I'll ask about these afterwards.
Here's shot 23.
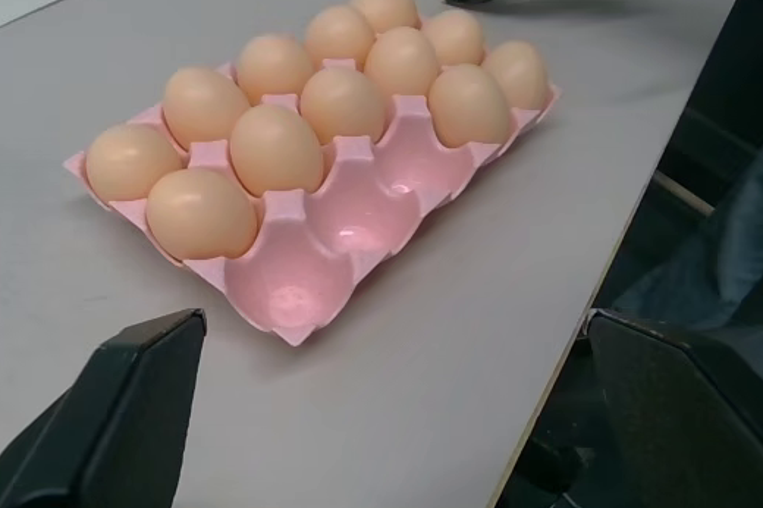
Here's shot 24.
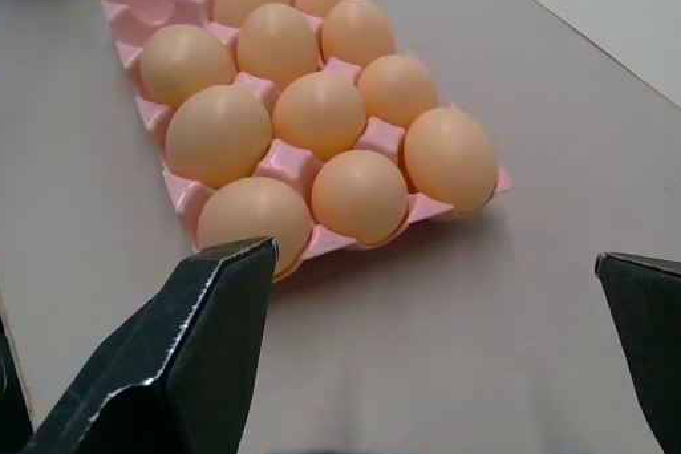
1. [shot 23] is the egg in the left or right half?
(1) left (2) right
1
